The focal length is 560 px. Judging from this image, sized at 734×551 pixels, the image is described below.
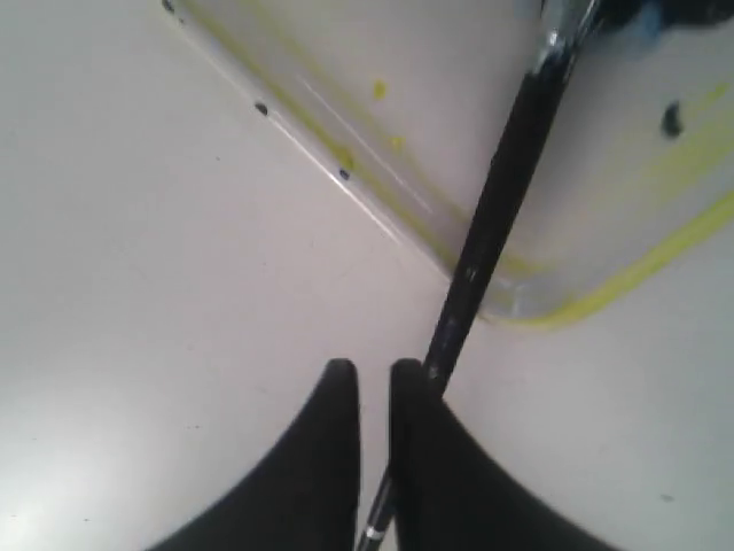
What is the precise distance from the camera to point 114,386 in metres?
0.28

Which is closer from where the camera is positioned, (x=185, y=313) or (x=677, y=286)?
(x=677, y=286)

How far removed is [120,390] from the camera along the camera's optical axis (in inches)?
10.98

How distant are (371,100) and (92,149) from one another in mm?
115

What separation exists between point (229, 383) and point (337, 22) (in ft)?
0.41

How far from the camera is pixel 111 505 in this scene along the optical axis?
0.225 ft

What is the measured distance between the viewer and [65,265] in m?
0.25

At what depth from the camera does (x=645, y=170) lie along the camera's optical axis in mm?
181

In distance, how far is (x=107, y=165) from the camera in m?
0.23

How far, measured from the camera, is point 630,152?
180 millimetres

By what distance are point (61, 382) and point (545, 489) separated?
27.0 centimetres

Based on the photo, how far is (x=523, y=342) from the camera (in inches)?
8.62

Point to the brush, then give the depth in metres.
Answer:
[493,231], 0.190 metres

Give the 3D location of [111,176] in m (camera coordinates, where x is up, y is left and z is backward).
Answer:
(0.029, 0.102, -0.228)

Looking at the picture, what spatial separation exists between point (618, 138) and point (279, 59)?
11.2 centimetres

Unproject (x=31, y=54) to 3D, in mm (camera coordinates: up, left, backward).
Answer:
(72, 124, -212)

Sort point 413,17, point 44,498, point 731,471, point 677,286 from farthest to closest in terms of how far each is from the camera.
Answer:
point 44,498, point 731,471, point 677,286, point 413,17

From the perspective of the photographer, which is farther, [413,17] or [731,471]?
[731,471]
